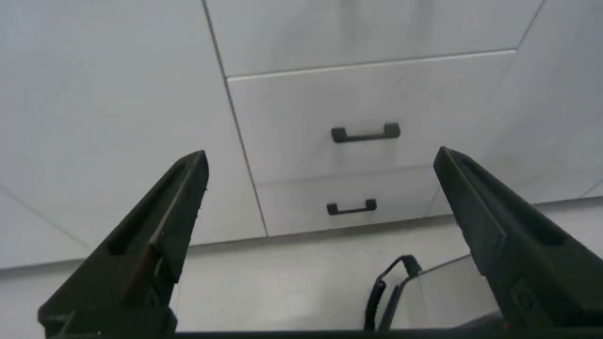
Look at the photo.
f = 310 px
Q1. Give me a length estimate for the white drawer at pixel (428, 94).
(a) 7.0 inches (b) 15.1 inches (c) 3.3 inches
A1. (b) 15.1 inches

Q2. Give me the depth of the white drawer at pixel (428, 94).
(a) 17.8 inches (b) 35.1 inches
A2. (a) 17.8 inches

